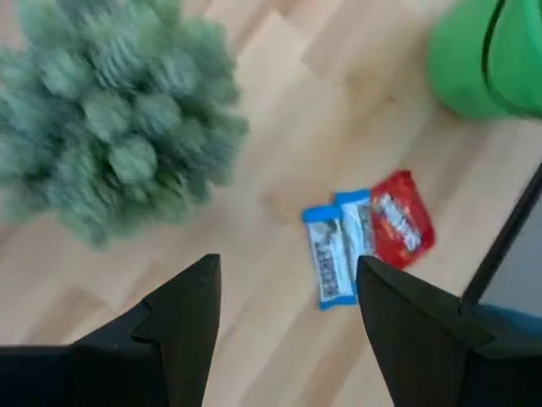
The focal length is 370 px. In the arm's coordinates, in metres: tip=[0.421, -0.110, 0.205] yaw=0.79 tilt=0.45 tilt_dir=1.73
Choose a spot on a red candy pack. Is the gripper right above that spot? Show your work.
Red candy pack: at (401, 218)
Going straight down, the gripper lands at: (203, 232)
Error right in the image ≈ 0.185 m
Error up in the image ≈ 0.010 m
Image right, in the arm's axes = (cos(yaw), sin(yaw)) = (cos(0.79), sin(0.79)) = (0.704, 0.710)
Image up, in the arm's axes = (-sin(yaw), cos(yaw)) = (-0.710, 0.704)
Move = error right × image right + error up × image up = 0.185 × (0.704, 0.710) + 0.010 × (-0.710, 0.704) = (0.123, 0.138) m
New position = tip + move = (0.421, -0.110) + (0.123, 0.138) = (0.544, 0.028) m
Length of the move = √(0.123² + 0.138²) = 0.185 m
Lined up (within 0.02 m)? 0.185 ≥ 0.02, so no
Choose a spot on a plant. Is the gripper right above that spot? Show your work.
Plant: at (112, 124)
Going straight down, the gripper lands at: (203, 232)
Error right in the image ≈ -0.057 m
Error up in the image ≈ 0.056 m
Image right, in the arm's axes = (cos(yaw), sin(yaw)) = (cos(0.79), sin(0.79)) = (0.704, 0.710)
Image up, in the arm's axes = (-sin(yaw), cos(yaw)) = (-0.710, 0.704)
Move = error right × image right + error up × image up = -0.057 × (0.704, 0.710) + 0.056 × (-0.710, 0.704) = (-0.080, -0.001) m
New position = tip + move = (0.421, -0.110) + (-0.080, -0.001) = (0.341, -0.111) m
Length of the move = √((-0.080)² + (-0.001)²) = 0.080 m
Lined up (within 0.02 m)? 0.080 ≥ 0.02, so no
